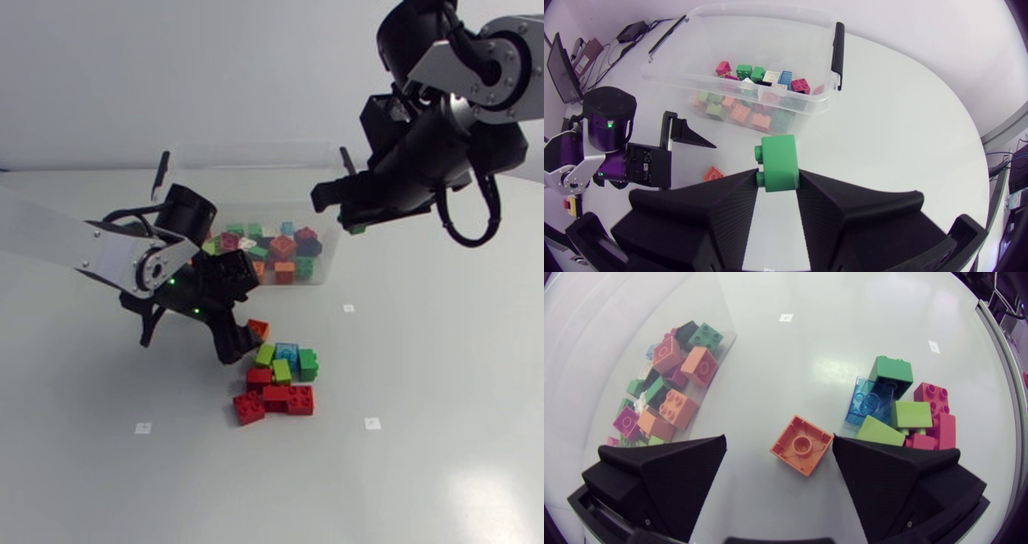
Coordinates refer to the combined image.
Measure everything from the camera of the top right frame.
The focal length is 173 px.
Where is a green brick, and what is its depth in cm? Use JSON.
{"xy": [779, 163], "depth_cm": 10.0}
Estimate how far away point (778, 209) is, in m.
0.271
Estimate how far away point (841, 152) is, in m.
0.308
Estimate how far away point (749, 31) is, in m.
0.287
